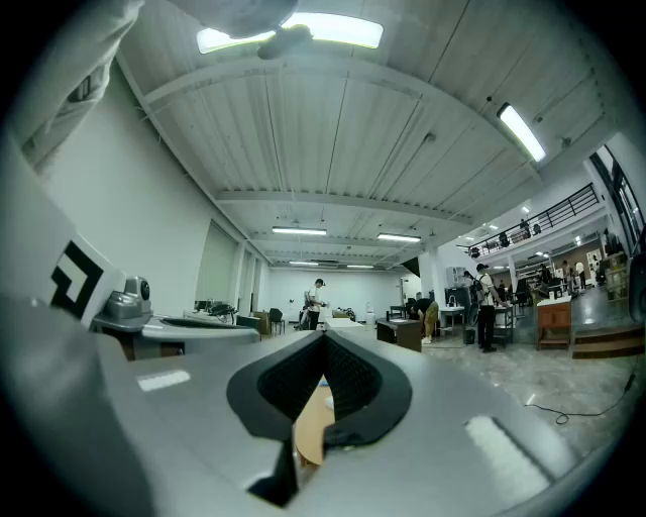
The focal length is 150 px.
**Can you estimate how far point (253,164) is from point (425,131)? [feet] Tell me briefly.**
Straight-line distance, point (425,131) to point (253,164): 7.1 ft.

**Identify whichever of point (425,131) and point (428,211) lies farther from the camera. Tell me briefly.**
Comparing point (428,211) and point (425,131), the more distant object is point (428,211).

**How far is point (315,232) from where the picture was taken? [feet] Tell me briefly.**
The distance between the lens and point (315,232) is 10.4 ft.

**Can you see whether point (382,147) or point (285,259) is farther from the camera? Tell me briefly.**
Depth comparison of point (382,147) and point (285,259): the farther is point (285,259).

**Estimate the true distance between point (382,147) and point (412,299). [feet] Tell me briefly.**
Straight-line distance, point (382,147) to point (412,299): 14.0 ft.

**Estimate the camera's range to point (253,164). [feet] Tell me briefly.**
From the lens, point (253,164) is about 5.9 ft away.

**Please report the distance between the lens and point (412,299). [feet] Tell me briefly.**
Along the camera's viewing axis, point (412,299) is 14.0 ft out.

